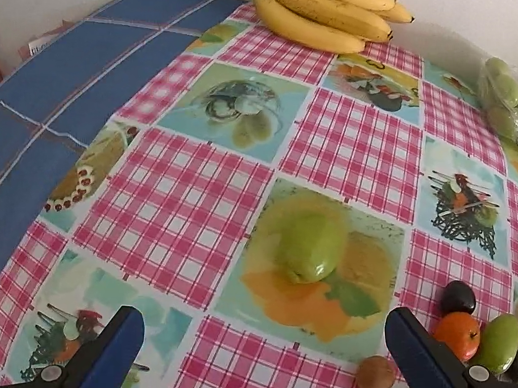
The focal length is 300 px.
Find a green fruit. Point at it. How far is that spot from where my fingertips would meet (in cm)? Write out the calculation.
Where the fingertips would meet: at (262, 304), depth ≈ 13.1 cm
Green fruit: at (312, 238), depth ≈ 17.9 cm
Forward = object depth - fingertip depth = 17.9 - 13.1 = 4.8 cm
Right of the fingertips ≈ 3.0 cm
Down from the fingertips ≈ -2.7 cm
Total distance = √(forward² + right² + down²) = √(4.8² + 3.0² + (-2.7)²) = 6.3 cm
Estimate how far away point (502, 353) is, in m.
0.151
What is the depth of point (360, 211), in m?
0.229
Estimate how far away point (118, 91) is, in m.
0.277
